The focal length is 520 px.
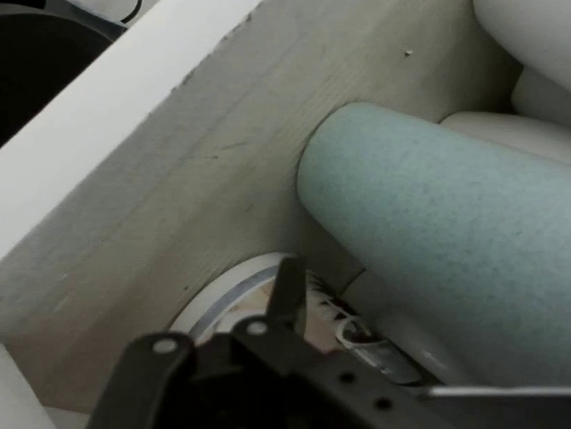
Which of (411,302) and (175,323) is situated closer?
(411,302)

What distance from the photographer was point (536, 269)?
136mm

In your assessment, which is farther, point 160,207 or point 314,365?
point 160,207

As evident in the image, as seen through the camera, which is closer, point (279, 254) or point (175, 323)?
point (175, 323)

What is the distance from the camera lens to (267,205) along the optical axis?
21.1cm

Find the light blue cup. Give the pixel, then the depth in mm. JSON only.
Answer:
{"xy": [482, 235], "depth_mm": 148}

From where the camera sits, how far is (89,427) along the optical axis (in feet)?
0.296

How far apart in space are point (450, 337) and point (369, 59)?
0.115 metres

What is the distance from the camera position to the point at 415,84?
0.240 m

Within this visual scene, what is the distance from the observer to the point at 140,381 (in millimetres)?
100

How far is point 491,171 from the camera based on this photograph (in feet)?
0.514

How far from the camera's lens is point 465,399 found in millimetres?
91

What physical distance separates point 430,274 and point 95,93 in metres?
0.118

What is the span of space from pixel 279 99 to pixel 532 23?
0.400ft

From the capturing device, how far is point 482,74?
279mm

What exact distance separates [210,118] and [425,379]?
124 millimetres

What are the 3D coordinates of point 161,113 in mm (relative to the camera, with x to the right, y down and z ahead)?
(-36, -30, 157)

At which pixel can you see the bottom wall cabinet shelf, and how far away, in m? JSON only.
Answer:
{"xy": [177, 170], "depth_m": 0.171}

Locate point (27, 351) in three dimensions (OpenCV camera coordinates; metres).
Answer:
(-0.078, 0.042, 0.168)
